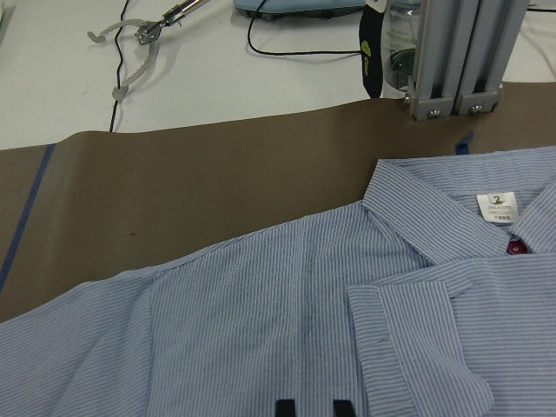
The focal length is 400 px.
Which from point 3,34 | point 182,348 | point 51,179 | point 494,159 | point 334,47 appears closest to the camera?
point 182,348

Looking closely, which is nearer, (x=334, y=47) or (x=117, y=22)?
(x=334, y=47)

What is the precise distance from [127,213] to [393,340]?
248 millimetres

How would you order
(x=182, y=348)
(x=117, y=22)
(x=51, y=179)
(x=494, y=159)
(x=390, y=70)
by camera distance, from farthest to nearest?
(x=117, y=22) > (x=51, y=179) > (x=390, y=70) > (x=494, y=159) > (x=182, y=348)

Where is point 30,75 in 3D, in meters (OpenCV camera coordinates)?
(-0.424, -0.225, 0.683)

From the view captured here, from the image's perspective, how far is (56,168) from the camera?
0.408 m

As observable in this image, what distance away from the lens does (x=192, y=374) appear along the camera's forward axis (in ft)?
0.911

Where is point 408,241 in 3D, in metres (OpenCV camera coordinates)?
(0.093, 0.024, 0.288)

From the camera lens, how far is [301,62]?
566 mm

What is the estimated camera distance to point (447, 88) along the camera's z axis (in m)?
0.311

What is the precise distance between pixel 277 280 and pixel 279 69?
367 millimetres

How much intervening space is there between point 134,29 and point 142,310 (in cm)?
55.6

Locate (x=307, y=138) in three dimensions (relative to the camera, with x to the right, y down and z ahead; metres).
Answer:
(0.026, -0.062, 0.362)

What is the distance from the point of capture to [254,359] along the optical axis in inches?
10.80

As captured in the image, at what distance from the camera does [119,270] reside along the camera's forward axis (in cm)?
33.5

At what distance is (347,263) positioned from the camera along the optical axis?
0.294 meters

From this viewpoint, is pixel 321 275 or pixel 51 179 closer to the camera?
pixel 321 275

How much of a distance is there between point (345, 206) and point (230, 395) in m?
0.160

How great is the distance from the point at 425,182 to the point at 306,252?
0.108 meters

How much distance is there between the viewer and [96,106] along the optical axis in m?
0.609

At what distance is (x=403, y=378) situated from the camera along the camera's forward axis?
248mm

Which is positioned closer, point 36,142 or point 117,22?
point 36,142

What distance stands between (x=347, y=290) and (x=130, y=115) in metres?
0.444
